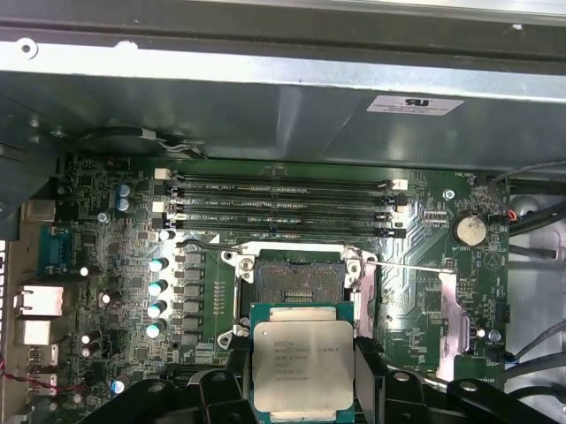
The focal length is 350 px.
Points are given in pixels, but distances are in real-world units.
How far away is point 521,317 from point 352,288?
0.436 ft

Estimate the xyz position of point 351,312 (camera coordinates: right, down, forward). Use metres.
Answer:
(0.032, 0.043, 0.159)

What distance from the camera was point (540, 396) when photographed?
0.823 feet

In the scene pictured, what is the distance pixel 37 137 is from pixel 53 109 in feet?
0.101

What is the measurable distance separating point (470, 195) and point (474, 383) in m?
0.165

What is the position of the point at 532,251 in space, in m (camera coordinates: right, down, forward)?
(0.184, 0.025, 0.254)

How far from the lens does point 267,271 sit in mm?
229

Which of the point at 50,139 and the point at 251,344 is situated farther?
the point at 50,139

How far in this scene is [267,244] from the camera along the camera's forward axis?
23.1 cm

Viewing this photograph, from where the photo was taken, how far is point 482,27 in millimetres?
84

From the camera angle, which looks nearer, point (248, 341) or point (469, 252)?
point (248, 341)

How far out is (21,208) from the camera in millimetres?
198

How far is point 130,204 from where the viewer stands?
22.8 centimetres

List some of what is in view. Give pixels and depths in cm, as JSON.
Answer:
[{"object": "cpu", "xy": [302, 364], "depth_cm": 14.9}, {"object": "open socket", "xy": [296, 284], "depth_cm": 23.0}]

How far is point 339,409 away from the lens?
5.90 inches

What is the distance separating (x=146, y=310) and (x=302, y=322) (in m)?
0.125

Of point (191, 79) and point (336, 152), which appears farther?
point (336, 152)

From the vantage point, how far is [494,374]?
0.779 feet
